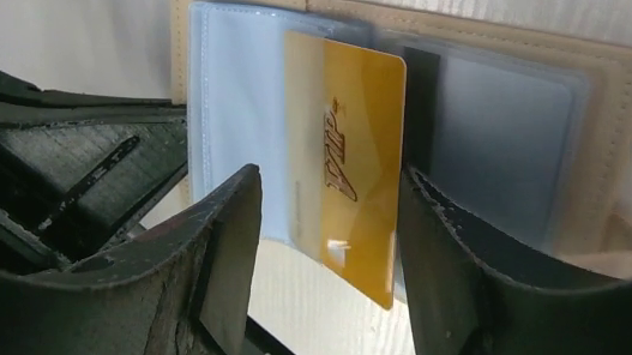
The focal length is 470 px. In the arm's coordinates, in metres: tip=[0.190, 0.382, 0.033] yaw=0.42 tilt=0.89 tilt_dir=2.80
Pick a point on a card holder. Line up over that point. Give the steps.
Card holder: at (620, 72)
Where the gripper would land: (343, 166)
Gap right in the image ≈ 0.072 m
Gap up in the image ≈ 0.040 m
Image right, in the arm's axes = (cos(yaw), sin(yaw)) = (cos(0.42), sin(0.42)) = (0.913, 0.408)
Image up, in the arm's axes = (-sin(yaw), cos(yaw)) = (-0.408, 0.913)
Move = gap right * image right + gap up * image up = 0.072 * (0.913, 0.408) + 0.040 * (-0.408, 0.913) = (0.049, 0.066) m
Goal = tip + move = (0.190, 0.382) + (0.049, 0.066) = (0.239, 0.448) m
Distance to move = sqrt(0.049^2 + 0.066^2) = 0.082 m
Already lined up (within 0.02 m)? 0.082 >= 0.02, so no
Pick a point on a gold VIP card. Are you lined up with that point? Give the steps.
Gold VIP card: at (345, 90)
Where the gripper would land: (343, 166)
Gap right in the image ≈ 0.002 m
Gap up in the image ≈ 0.026 m
Image right, in the arm's axes = (cos(yaw), sin(yaw)) = (cos(0.42), sin(0.42)) = (0.913, 0.408)
Image up, in the arm's axes = (-sin(yaw), cos(yaw)) = (-0.408, 0.913)
Move = gap right * image right + gap up * image up = 0.002 * (0.913, 0.408) + 0.026 * (-0.408, 0.913) = (-0.009, 0.025) m
Goal = tip + move = (0.190, 0.382) + (-0.009, 0.025) = (0.181, 0.407) m
Distance to move = sqrt((-0.009)^2 + 0.025^2) = 0.027 m
Lined up (within 0.02 m)? 0.027 >= 0.02, so no
